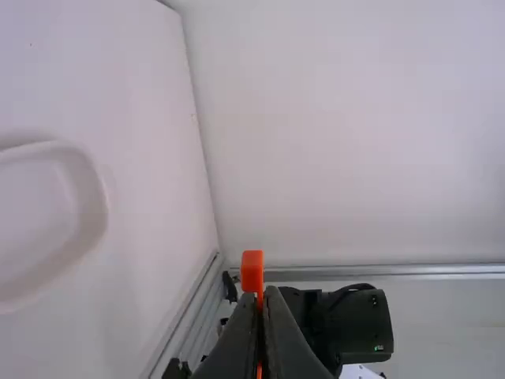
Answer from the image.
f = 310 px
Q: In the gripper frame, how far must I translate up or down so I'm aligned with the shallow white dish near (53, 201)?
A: The gripper should go 4.0in down.
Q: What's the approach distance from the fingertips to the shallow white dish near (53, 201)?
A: I'd say 10.3in.
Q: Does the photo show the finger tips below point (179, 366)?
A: No.
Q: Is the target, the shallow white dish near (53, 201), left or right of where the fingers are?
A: For the shallow white dish near (53, 201), it's left.
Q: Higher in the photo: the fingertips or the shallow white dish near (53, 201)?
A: The shallow white dish near (53, 201) is higher in the photo.
